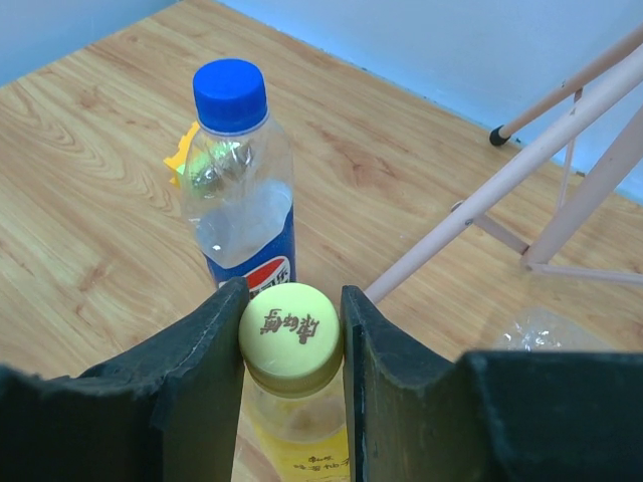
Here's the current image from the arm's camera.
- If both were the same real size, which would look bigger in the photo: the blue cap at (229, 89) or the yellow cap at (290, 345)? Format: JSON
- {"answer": "the yellow cap"}
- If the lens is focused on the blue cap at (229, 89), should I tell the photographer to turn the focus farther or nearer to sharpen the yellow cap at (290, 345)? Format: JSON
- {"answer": "nearer"}
